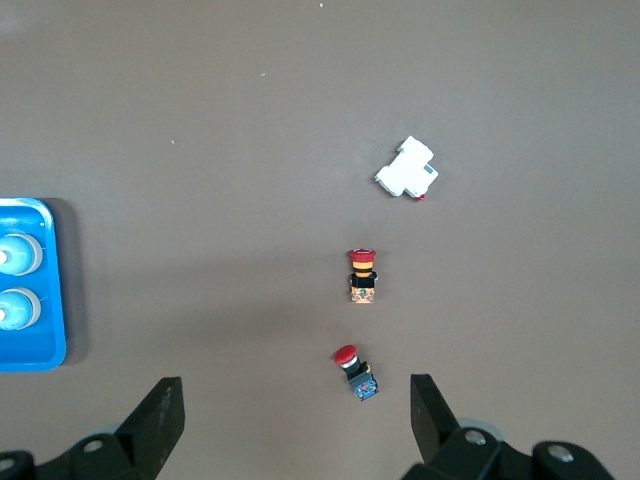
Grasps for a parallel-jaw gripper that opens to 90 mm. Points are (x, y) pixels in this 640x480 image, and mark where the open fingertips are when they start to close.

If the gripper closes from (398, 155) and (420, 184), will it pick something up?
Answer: No

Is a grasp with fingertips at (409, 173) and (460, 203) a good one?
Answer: No

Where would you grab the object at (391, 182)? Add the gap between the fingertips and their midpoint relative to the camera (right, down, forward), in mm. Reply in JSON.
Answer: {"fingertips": [[387, 156], [429, 192]], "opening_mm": 82, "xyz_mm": [126, -99, 567]}

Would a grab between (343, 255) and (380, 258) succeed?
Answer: Yes

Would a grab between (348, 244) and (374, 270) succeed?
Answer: No

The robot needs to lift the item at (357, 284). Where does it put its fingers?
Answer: [[345, 275], [381, 274]]

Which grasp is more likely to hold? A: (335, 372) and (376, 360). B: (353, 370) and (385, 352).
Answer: A

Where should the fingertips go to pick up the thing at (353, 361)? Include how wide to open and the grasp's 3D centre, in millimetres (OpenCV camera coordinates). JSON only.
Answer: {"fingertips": [[341, 378], [373, 359]], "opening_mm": 59, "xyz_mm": [55, 198, 600]}

